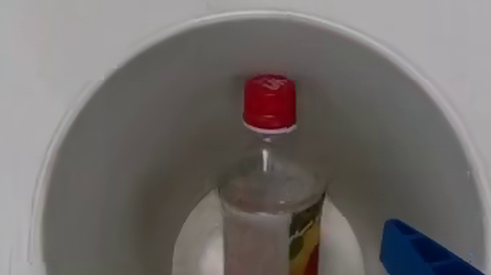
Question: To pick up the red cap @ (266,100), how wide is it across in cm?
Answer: 2.9 centimetres

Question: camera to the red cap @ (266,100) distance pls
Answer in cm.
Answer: 31.9 centimetres

